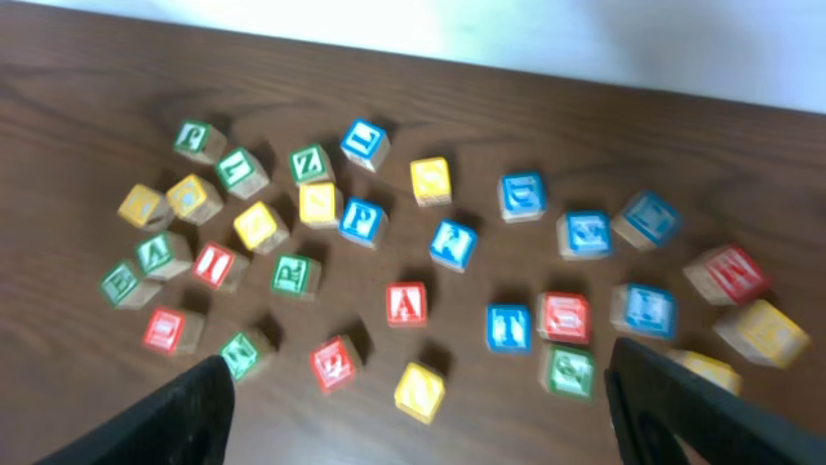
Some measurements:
Would it be wrong to say the cube at (647, 224) is in the right half of the picture? no
To start with the rightmost of the two items in the image, which should the arm pick up, the block at (420, 389) or the cube at (647, 224)? the cube
For a loop over y counting down from height-1 in top-left-origin pixel coordinates, which is reached first, the block at (420, 389) or the cube at (647, 224)? the block
In a coordinate system for this image where y increases upward, would the block at (420, 389) get a lower y value than the cube at (647, 224)? yes
